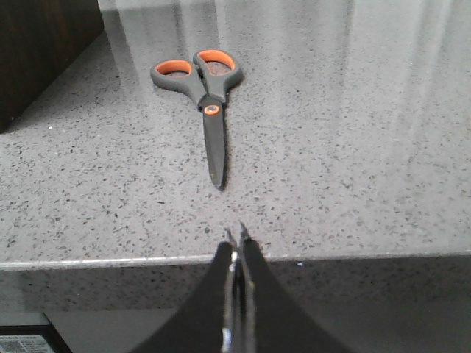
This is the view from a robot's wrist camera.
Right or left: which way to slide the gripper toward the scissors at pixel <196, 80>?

Left

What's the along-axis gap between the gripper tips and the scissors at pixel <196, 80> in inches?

8.2 in

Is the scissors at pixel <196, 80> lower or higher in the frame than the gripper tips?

Higher

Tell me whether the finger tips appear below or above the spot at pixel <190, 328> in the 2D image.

Above

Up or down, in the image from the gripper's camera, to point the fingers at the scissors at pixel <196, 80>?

Up

